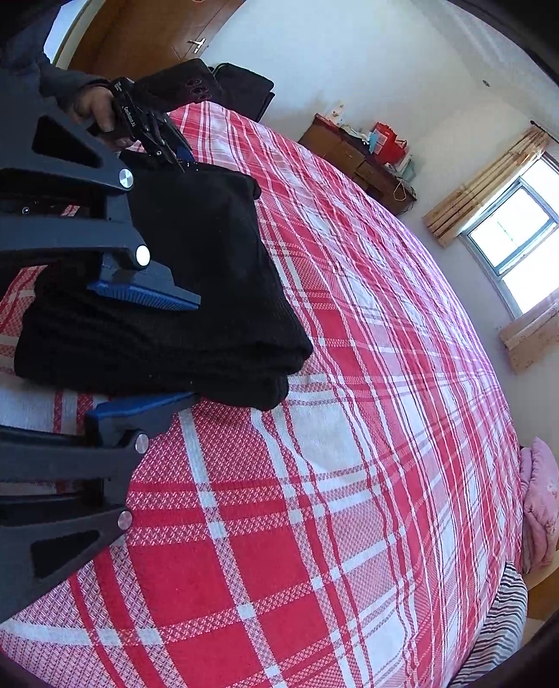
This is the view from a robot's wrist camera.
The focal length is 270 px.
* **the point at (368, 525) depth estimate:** 12 centimeters
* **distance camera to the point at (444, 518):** 19 centimeters
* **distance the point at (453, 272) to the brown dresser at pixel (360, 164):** 123 centimeters
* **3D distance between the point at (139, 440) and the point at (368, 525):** 14 centimeters
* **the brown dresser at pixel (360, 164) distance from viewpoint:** 170 centimeters
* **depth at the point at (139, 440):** 7 centimeters
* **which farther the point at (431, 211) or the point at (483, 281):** the point at (431, 211)
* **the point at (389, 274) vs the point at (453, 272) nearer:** the point at (389, 274)
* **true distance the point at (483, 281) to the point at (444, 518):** 229 centimeters
